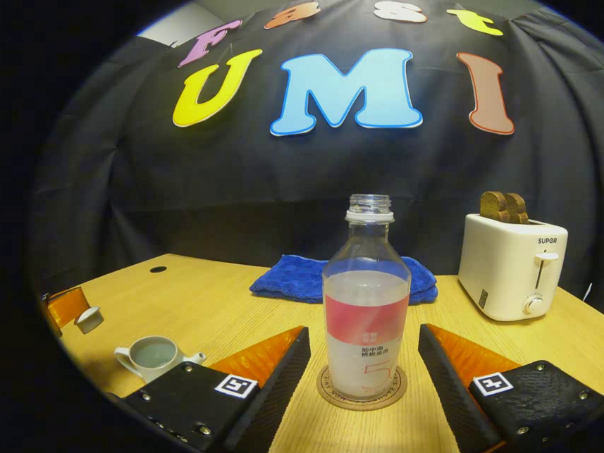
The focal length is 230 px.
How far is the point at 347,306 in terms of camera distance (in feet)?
0.402

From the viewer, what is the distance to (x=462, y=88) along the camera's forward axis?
1.155ft

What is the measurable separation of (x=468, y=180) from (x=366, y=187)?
0.240 metres

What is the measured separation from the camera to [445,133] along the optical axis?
395 mm

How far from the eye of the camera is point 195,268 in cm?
62.0

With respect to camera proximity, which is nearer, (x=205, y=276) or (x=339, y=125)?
(x=339, y=125)

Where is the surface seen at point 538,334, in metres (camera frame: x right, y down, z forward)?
(0.309, 0.175, 0.140)

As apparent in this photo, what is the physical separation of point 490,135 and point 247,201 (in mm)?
649

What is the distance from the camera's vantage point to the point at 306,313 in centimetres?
34.8

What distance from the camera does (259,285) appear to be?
16.45 inches

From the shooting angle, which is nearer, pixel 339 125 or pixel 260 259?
pixel 339 125

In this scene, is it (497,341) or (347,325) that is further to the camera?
(497,341)

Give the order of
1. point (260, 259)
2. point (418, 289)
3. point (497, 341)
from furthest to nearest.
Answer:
point (260, 259) → point (418, 289) → point (497, 341)

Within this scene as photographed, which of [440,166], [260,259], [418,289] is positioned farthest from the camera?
[260,259]

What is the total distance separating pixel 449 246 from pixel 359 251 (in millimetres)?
427

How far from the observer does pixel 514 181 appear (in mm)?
345

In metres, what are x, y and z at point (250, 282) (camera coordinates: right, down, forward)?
(-0.127, 0.145, 0.510)

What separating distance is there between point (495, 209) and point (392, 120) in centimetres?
32.0

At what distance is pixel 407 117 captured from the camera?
0.419 m

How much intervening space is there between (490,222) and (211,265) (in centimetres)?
70.0

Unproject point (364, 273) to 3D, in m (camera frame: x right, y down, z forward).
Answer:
(0.035, 0.031, 0.123)

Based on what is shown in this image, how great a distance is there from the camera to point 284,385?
0.088m

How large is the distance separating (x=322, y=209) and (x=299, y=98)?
1.107 ft
